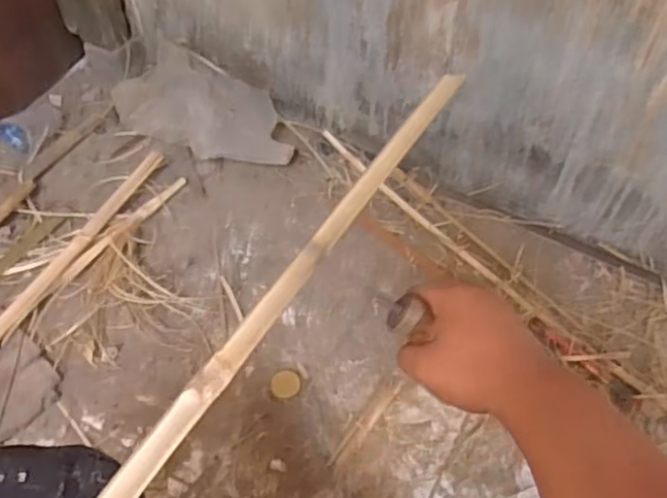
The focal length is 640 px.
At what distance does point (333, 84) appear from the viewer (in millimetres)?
1024

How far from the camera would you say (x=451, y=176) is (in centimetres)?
102.4

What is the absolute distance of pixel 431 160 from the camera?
3.352 ft

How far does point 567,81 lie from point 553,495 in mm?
597

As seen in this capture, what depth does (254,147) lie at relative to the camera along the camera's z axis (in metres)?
1.02

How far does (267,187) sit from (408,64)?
29.8cm

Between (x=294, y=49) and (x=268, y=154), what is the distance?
0.17 m

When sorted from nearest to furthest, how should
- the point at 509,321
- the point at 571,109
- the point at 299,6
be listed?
1. the point at 509,321
2. the point at 571,109
3. the point at 299,6

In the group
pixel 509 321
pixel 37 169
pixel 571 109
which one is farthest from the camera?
pixel 37 169

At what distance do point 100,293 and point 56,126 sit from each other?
0.35m

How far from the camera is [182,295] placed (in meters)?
0.92

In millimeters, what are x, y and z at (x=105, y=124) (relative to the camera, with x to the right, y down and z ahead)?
(-388, -212, 1122)

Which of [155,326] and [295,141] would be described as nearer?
[155,326]

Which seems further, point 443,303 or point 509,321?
point 443,303

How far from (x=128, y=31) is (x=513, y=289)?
0.80 meters

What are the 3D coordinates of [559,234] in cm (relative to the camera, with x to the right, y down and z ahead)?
(34.4, -2.2, 95.6)

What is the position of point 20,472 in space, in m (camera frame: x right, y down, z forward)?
(-0.190, 0.136, 0.398)

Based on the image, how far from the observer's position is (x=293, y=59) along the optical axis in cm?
102.8

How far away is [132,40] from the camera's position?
116.6cm

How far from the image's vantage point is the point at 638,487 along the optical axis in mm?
312

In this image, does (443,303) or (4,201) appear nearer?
(443,303)

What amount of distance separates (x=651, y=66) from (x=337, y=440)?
0.59 metres

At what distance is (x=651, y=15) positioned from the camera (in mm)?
690
